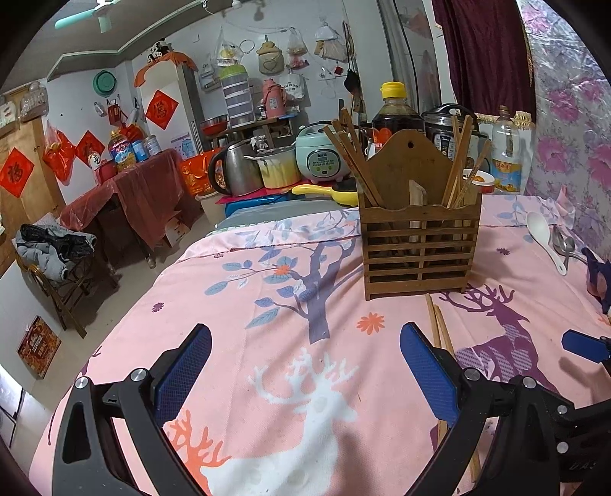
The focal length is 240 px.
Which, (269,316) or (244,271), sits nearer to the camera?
(269,316)

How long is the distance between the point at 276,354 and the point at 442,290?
221mm

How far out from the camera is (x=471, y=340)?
191 mm

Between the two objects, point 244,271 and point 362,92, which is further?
point 362,92

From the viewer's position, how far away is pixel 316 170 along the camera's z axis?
784 mm

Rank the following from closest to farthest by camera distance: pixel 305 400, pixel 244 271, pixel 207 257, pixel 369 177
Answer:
pixel 305 400 < pixel 369 177 < pixel 244 271 < pixel 207 257

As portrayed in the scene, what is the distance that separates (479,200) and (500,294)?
0.130 meters

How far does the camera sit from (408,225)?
236 millimetres

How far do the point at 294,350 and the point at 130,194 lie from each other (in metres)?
1.561

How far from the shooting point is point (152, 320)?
0.305 meters

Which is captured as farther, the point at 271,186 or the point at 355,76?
the point at 355,76

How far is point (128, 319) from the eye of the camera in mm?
316

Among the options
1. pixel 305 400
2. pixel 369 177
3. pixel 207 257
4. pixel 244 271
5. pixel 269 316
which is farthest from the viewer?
pixel 207 257

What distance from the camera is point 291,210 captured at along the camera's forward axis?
0.675 meters

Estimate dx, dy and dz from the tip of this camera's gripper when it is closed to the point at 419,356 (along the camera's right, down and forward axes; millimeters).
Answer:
(50, 7, -43)

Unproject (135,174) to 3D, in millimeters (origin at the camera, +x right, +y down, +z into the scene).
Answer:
(-1149, -574, 1193)

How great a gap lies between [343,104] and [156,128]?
1876 mm

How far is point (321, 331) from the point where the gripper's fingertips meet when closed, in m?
0.128

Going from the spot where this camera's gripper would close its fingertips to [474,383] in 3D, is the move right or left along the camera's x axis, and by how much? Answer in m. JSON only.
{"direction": "right", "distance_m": 0.058}

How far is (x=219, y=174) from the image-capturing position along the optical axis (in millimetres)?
906

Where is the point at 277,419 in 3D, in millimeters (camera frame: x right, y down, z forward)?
(-25, 136, 166)

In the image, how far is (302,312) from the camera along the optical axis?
10.99 inches

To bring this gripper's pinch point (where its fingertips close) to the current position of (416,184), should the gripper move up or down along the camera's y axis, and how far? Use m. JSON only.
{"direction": "up", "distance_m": 0.122}

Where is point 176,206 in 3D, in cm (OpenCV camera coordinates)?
(-109.3, -44.9, 172.1)

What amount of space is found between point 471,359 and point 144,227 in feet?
5.767

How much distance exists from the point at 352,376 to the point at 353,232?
0.301 meters

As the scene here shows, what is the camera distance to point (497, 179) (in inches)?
19.92
